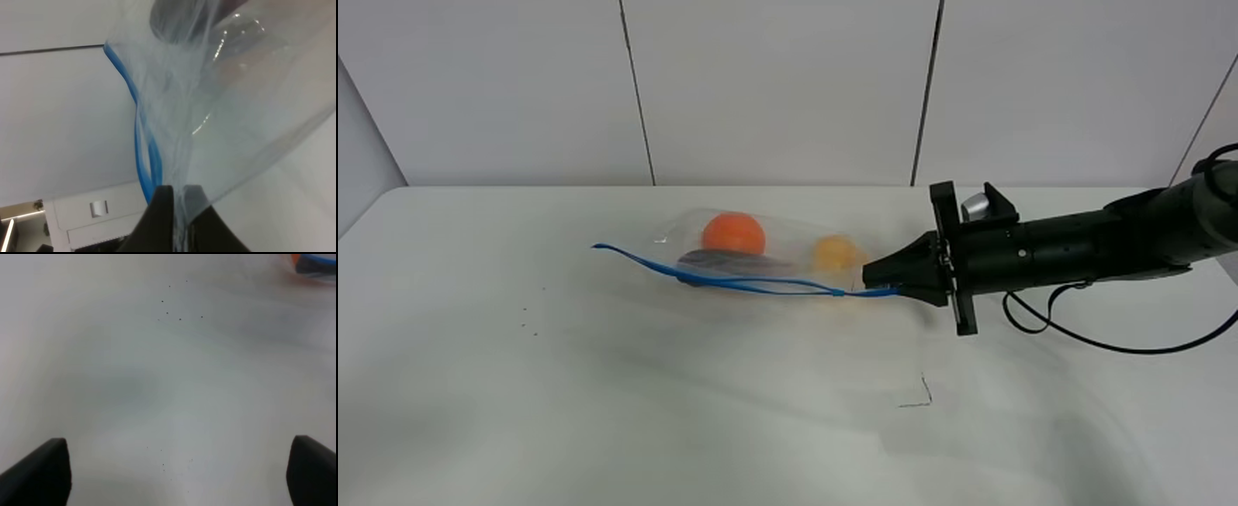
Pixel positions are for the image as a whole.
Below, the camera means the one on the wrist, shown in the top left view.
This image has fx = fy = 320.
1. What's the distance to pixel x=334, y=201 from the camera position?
25.3 cm
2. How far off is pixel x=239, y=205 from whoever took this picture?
39.5 cm
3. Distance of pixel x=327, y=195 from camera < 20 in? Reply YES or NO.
YES
